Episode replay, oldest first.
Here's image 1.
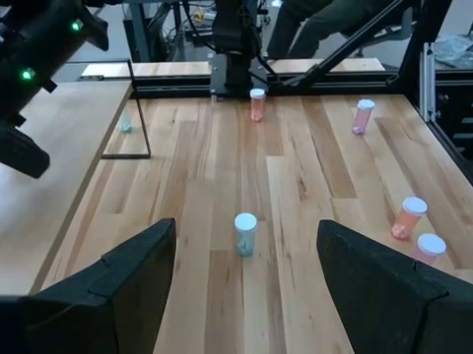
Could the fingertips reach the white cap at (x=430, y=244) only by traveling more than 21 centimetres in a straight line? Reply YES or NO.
YES.
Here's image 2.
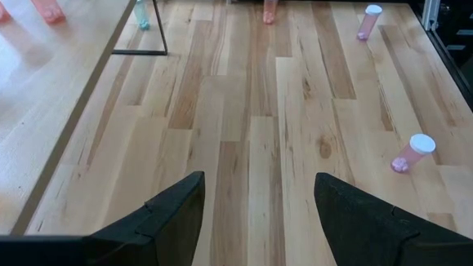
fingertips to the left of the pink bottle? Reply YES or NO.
YES.
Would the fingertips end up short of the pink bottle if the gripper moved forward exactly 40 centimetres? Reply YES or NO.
NO.
